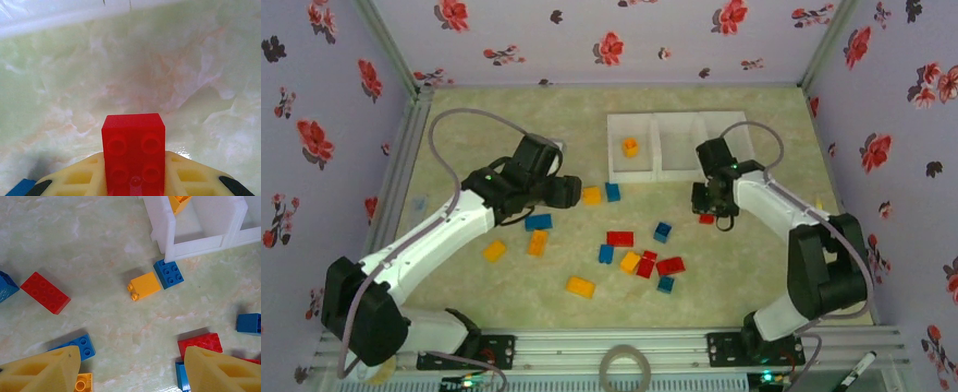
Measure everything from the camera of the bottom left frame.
[request] I need to know whether the red brick seen at [45, 292] is less than 8.2 cm from the hand's fingertips. Return a boolean.
[reply] False
[request] how far till the fingertips are even with the blue brick seen at [169, 273]
[reply] Approx. 17.8 cm.
[request] Give the lateral move that would center the gripper on the blue brick seen at [169, 273].
[reply] Right: 5.9 cm.
[request] How far is it from the fingertips to the orange-yellow brick seen at [143, 286]?
[reply] Approx. 15.6 cm.
